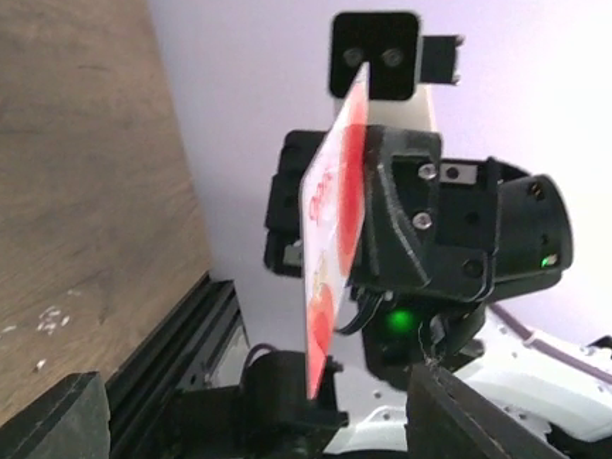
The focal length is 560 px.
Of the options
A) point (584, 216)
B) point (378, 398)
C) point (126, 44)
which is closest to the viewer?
point (378, 398)

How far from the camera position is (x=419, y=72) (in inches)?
9.82

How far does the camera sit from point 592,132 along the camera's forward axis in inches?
28.26

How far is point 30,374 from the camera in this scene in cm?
32.8

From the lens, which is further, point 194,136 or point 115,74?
point 194,136

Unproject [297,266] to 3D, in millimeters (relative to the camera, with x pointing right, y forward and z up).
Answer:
(-4, 258, -17)

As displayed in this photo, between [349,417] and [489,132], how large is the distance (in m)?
0.437

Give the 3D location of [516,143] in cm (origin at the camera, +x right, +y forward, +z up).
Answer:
(26.7, 72.9, 11.1)

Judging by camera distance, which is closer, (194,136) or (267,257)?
(267,257)

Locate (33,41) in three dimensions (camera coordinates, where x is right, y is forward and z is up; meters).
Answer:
(-0.208, 0.398, 0.144)

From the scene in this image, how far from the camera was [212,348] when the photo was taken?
0.654 metres

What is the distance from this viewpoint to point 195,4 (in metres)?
0.717

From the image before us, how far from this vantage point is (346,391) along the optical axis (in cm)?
47.1

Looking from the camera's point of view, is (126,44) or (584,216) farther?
(584,216)

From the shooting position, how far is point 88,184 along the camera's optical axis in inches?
17.43

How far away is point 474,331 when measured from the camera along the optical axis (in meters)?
0.362

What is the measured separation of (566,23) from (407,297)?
0.523 meters

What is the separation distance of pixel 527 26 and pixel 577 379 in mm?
452

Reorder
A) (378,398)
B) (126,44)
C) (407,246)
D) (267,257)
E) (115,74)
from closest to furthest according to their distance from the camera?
(407,246)
(267,257)
(378,398)
(115,74)
(126,44)

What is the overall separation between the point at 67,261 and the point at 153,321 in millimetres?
144

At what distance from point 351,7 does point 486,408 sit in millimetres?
702

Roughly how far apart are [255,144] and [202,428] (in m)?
0.395

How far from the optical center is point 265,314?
2.646ft
